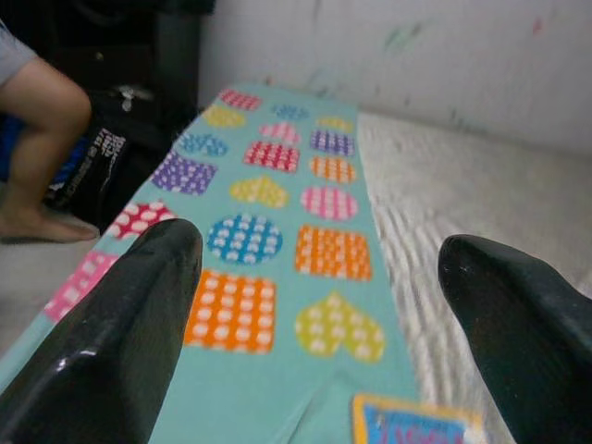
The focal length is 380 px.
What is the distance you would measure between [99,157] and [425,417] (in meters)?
1.10

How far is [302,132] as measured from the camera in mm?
1101

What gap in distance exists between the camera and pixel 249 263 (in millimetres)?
609

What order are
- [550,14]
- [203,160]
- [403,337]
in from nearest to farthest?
[403,337] → [203,160] → [550,14]

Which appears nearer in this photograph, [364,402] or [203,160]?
[364,402]

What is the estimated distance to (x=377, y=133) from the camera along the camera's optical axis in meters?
1.25

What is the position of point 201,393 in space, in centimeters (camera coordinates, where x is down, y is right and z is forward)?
(18.8, -10.9, 41.2)

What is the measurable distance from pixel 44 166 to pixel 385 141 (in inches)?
37.38

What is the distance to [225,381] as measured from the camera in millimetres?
429

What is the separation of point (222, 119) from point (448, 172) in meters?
0.66

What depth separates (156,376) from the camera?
7.3 centimetres

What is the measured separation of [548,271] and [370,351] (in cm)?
46.6

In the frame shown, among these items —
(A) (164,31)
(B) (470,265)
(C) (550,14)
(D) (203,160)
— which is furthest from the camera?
(C) (550,14)

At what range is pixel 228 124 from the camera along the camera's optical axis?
3.404ft

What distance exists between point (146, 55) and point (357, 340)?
37.83 inches

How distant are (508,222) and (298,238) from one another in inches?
21.44

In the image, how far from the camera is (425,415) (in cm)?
43.6

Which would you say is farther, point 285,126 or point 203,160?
point 285,126

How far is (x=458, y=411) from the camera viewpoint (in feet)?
1.51

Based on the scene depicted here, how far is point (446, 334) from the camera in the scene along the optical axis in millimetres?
562

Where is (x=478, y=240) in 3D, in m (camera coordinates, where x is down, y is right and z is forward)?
(0.004, 0.042, 0.089)

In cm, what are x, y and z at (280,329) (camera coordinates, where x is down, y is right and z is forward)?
(14.5, -2.7, 50.9)

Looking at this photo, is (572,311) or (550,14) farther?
(550,14)
